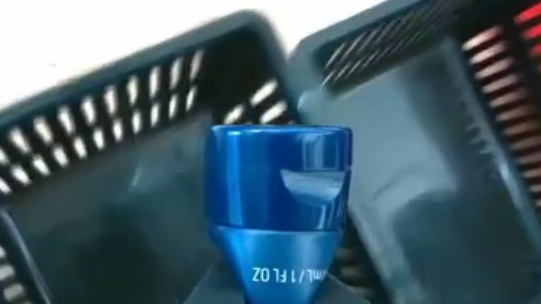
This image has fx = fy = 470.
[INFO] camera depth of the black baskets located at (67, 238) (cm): 15.4
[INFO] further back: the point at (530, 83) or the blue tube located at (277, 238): point at (530, 83)
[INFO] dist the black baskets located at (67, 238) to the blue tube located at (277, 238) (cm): 10.7
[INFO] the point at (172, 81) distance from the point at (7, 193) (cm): 6.7
